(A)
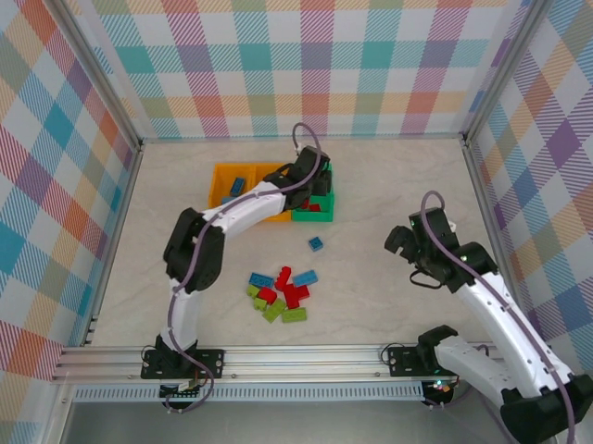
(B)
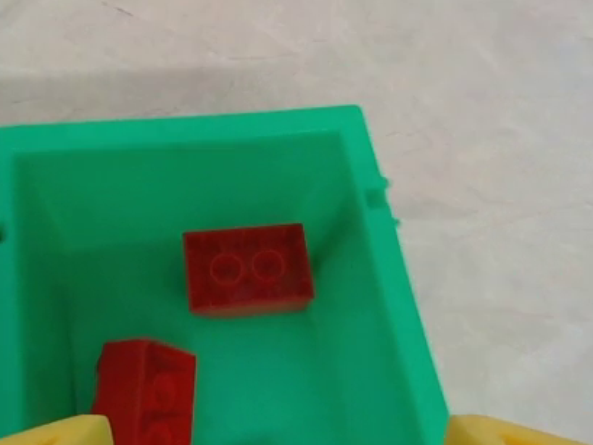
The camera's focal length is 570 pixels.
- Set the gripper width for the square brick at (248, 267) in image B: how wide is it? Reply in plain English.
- I'd put it at 33 mm.
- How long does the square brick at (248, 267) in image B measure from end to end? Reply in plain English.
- 47 mm end to end.
